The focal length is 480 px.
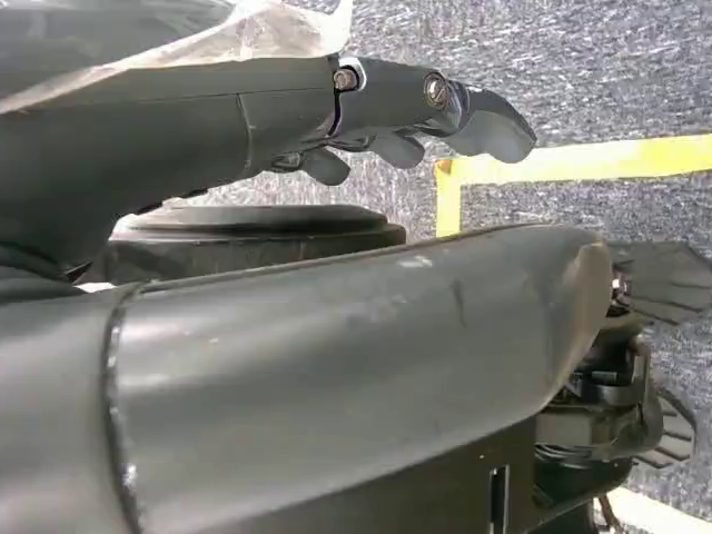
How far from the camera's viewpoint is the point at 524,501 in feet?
0.65

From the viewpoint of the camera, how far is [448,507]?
181 millimetres

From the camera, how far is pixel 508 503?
193 mm

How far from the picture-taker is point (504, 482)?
0.628 feet

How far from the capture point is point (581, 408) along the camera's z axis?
0.21 meters

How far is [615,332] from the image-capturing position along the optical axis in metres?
0.21
